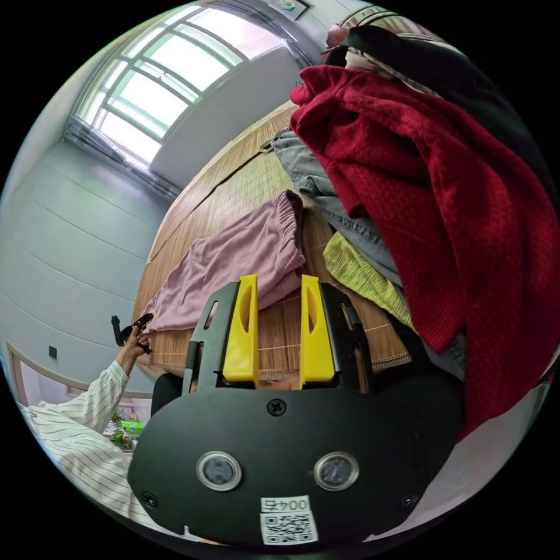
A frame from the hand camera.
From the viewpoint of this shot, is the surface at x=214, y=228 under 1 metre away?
yes

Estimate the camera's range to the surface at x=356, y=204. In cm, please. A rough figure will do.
20 centimetres

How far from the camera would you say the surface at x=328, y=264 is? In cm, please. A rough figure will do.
28 centimetres

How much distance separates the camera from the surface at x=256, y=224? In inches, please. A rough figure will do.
17 inches

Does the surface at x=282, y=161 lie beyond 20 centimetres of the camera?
yes

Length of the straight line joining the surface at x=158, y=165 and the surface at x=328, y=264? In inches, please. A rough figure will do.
126 inches

